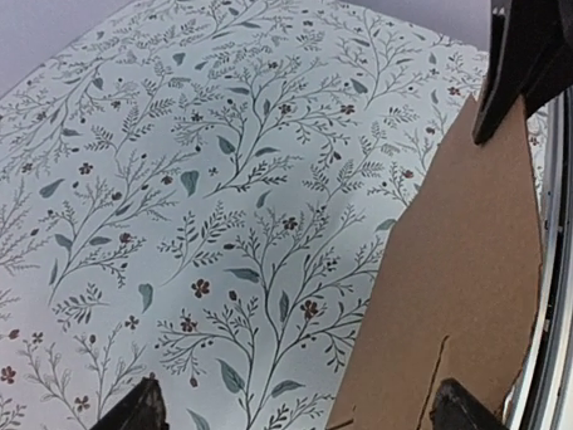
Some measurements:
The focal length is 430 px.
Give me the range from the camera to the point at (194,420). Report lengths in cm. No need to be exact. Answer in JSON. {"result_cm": 30}
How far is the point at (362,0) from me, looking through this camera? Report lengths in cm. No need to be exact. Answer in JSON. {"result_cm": 72}
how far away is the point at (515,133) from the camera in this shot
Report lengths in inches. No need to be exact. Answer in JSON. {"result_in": 6}
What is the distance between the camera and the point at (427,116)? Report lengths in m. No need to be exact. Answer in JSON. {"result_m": 0.51}
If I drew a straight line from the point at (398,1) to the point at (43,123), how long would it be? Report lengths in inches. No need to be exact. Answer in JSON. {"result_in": 24}
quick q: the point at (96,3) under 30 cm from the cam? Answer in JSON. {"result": false}
